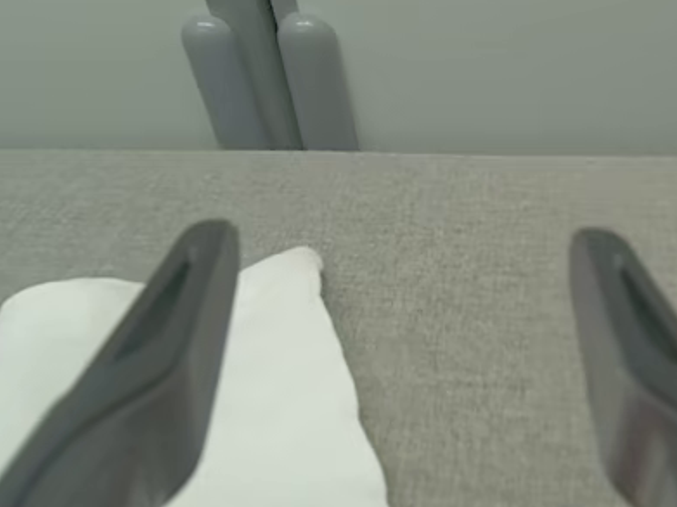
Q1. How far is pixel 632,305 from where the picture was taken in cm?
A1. Pixel 632,305 sits about 9.0 cm away.

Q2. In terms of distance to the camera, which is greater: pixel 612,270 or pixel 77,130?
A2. Pixel 77,130 is deeper.

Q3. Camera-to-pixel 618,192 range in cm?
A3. The camera is 26.6 cm from pixel 618,192.

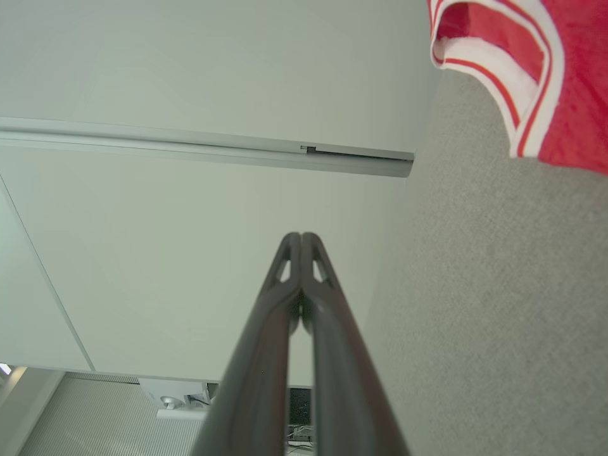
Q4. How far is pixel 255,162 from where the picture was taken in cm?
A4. Pixel 255,162 sits about 72.7 cm away.

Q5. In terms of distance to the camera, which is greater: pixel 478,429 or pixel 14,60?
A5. Pixel 14,60 is deeper.

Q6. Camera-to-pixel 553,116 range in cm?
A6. The camera is 12.7 cm from pixel 553,116.

